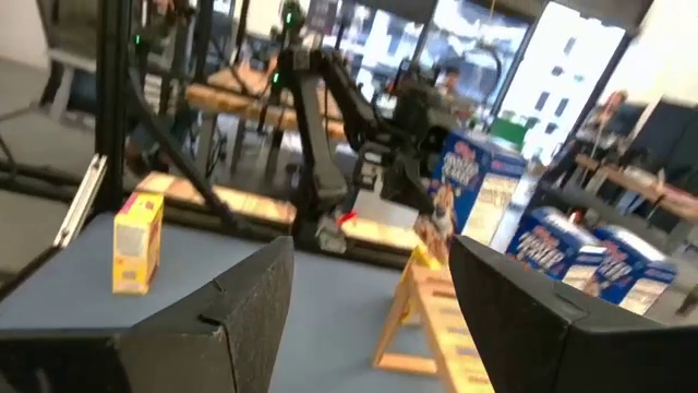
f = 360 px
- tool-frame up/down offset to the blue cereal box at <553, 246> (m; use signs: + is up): -0.114
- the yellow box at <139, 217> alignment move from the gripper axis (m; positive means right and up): [-0.275, -0.129]
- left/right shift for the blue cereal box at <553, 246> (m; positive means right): 0.196
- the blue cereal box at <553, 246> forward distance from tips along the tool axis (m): 0.214
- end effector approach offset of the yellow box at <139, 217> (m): 0.314
